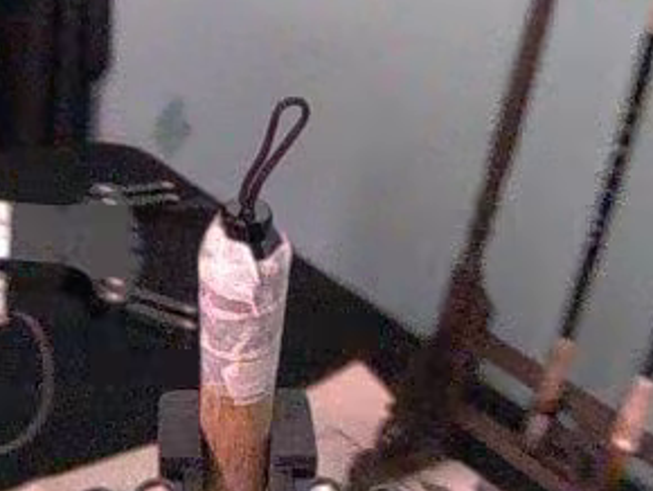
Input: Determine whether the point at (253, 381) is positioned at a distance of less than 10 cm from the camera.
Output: no
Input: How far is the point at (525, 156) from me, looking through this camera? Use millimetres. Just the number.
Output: 633
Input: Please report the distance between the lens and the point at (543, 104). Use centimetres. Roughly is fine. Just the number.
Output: 62
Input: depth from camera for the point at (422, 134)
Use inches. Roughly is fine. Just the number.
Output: 28
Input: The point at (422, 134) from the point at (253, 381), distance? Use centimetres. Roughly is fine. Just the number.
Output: 57
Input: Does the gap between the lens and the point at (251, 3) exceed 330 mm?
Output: yes
